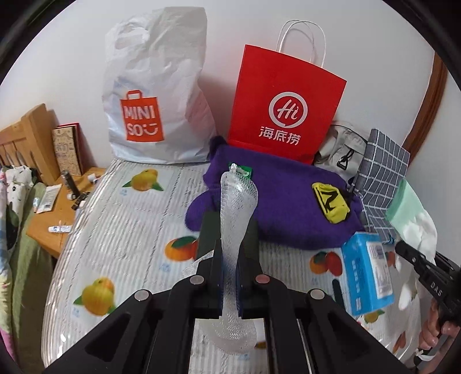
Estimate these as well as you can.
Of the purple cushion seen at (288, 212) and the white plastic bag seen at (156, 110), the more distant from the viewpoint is the purple cushion.
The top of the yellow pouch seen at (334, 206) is 0.037 meters above the table.
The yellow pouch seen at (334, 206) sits 0.345 meters from the camera.
